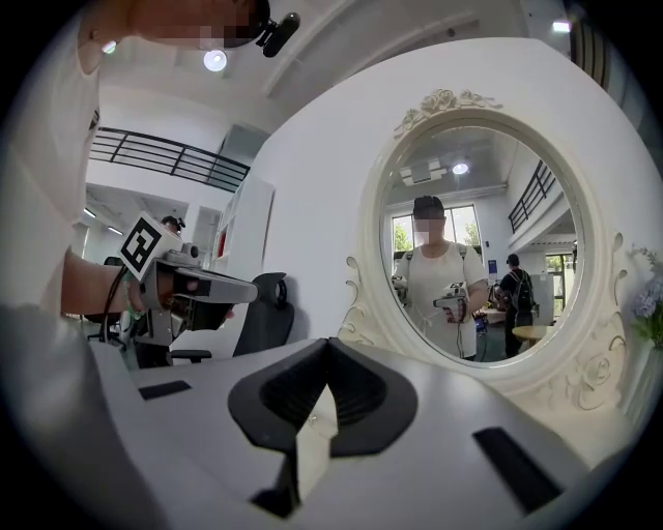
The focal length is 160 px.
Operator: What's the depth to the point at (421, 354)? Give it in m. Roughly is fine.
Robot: 0.25
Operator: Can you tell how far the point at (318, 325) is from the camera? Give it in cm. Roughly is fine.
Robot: 59
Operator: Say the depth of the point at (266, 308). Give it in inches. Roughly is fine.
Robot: 29
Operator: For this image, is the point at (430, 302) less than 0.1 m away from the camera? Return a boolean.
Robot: False
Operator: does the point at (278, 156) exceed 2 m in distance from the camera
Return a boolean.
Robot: False
